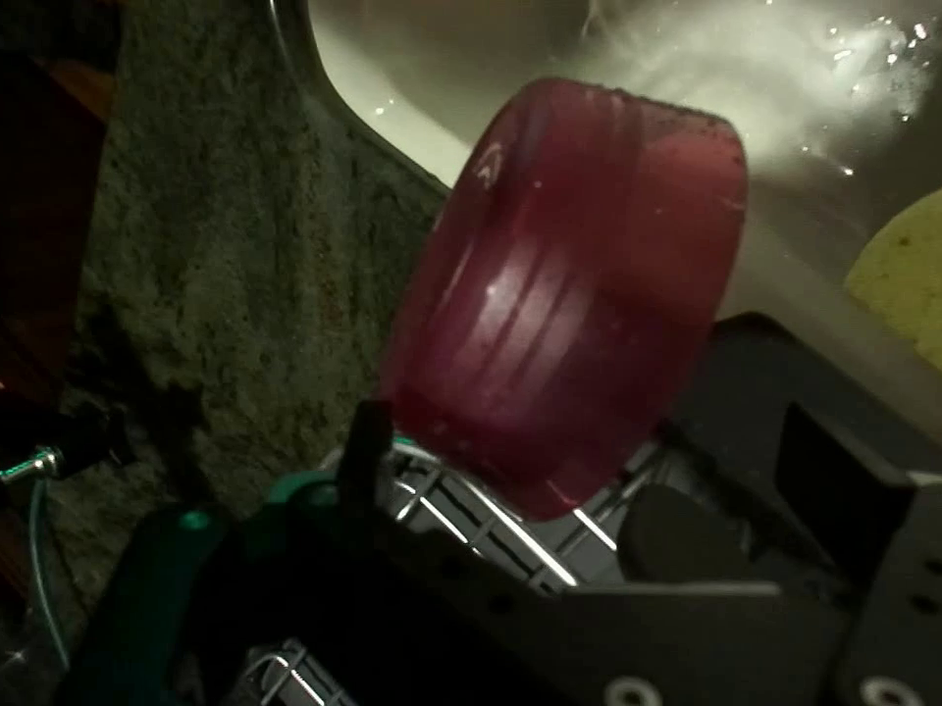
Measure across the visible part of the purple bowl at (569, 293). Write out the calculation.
True span ≈ 9.2 cm
Opposite edges: (480, 479), (651, 101)
Span in the image = √((651 − 480)² + (479 − 101)²) = 415 px
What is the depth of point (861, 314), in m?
0.307
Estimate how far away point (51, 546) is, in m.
0.654
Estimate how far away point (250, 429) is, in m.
0.454
